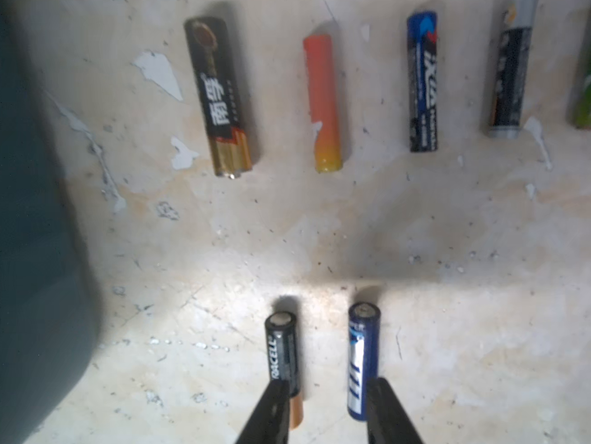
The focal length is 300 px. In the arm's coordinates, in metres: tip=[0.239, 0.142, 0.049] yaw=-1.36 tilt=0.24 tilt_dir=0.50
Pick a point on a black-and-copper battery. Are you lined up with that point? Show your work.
Black-and-copper battery: at (207, 37)
Spot straight below the gripper: (332, 323)
Gap right in the picture ≈ -0.042 m
Gap up in the picture ≈ 0.104 m
Picture right, in the arm's axes = (cos(yaw), sin(yaw)) = (cos(-1.36), sin(-1.36)) = (0.209, -0.978)
Picture up, in the arm's axes = (-sin(yaw), cos(yaw)) = (0.978, 0.209)
Move = gap right * picture right + gap up * picture up = -0.042 * (0.209, -0.978) + 0.104 * (0.978, 0.209) = (0.093, 0.063) m
Goal = tip + move = (0.239, 0.142) + (0.093, 0.063) = (0.332, 0.205) m
Length of the move = sqrt(0.093^2 + 0.063^2) = 0.112 m
Lined up (within 0.02 m)? 0.112 >= 0.02, so no
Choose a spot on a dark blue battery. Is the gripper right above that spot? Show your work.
Dark blue battery: at (424, 20)
Spot straight below the gripper: (332, 323)
Gap right in the picture ≈ 0.028 m
Gap up in the picture ≈ 0.108 m
Picture right, in the arm's axes = (cos(yaw), sin(yaw)) = (cos(-1.36), sin(-1.36)) = (0.209, -0.978)
Picture up, in the arm's axes = (-sin(yaw), cos(yaw)) = (0.978, 0.209)
Move = gap right * picture right + gap up * picture up = 0.028 * (0.209, -0.978) + 0.108 * (0.978, 0.209) = (0.111, -0.005) m
Goal = tip + move = (0.239, 0.142) + (0.111, -0.005) = (0.350, 0.137) m
Length of the move = sqrt(0.111^2 + (-0.005)^2) = 0.111 m
Lined up (within 0.02 m)? 0.111 >= 0.02, so no
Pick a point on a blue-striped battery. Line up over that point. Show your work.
Blue-striped battery: at (364, 314)
Spot straight below the gripper: (332, 323)
Gap right in the picture ≈ 0.013 m
Gap up in the picture ≈ 0.009 m
Picture right, in the arm's axes = (cos(yaw), sin(yaw)) = (cos(-1.36), sin(-1.36)) = (0.209, -0.978)
Picture up, in the arm's axes = (-sin(yaw), cos(yaw)) = (0.978, 0.209)
Move = gap right * picture right + gap up * picture up = 0.013 * (0.209, -0.978) + 0.009 * (0.978, 0.209) = (0.012, -0.011) m
Goal = tip + move = (0.239, 0.142) + (0.012, -0.011) = (0.251, 0.131) m
Length of the move = sqrt(0.012^2 + (-0.011)^2) = 0.016 m
Lined up already (within 0.02 m)? 0.016 < 0.02, so yes
